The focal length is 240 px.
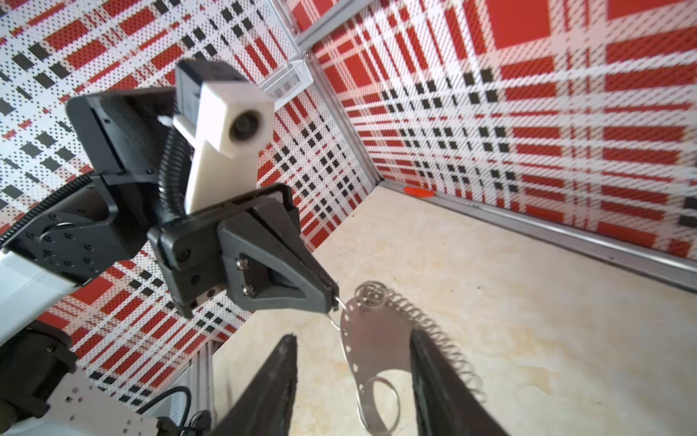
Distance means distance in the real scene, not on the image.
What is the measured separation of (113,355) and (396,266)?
2.530ft

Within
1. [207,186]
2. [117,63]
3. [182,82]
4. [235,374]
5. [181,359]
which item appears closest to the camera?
[182,82]

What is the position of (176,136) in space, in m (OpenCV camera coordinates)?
(-0.105, -0.043, 0.146)

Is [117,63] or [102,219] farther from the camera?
[117,63]

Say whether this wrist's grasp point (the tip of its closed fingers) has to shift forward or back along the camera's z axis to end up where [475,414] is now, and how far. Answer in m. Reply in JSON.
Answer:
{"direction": "back", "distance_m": 0.035}

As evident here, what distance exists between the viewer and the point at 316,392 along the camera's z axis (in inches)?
18.63

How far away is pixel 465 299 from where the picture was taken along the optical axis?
1.453ft

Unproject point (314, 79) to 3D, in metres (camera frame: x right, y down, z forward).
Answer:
(-0.109, -0.360, 0.699)

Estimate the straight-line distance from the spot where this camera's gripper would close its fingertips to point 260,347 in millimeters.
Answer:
650

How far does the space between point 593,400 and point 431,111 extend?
0.48m

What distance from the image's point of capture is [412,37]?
428mm

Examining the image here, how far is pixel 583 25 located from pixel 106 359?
3.649 ft

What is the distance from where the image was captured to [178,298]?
15.4 centimetres

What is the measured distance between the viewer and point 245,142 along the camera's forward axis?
0.14 metres

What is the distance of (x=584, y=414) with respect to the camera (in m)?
0.29

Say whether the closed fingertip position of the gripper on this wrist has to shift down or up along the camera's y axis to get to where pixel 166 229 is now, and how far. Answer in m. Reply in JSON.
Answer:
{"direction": "up", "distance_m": 0.042}

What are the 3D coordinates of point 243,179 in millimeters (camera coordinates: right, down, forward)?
(-78, -22, 174)

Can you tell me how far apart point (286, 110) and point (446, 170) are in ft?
1.55

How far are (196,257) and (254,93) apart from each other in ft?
0.31

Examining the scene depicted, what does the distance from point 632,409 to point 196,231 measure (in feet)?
1.52

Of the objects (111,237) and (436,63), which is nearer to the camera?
(111,237)

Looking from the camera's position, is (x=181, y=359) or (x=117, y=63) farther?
(x=181, y=359)

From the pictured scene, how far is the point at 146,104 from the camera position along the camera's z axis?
0.17 m

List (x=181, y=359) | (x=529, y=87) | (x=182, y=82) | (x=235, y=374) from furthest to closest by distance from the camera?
(x=181, y=359)
(x=235, y=374)
(x=529, y=87)
(x=182, y=82)

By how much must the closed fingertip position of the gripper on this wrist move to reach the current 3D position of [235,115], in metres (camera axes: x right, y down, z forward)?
(-0.058, -0.097, 0.029)

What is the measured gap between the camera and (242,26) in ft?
2.00

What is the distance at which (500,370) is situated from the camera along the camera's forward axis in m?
0.35
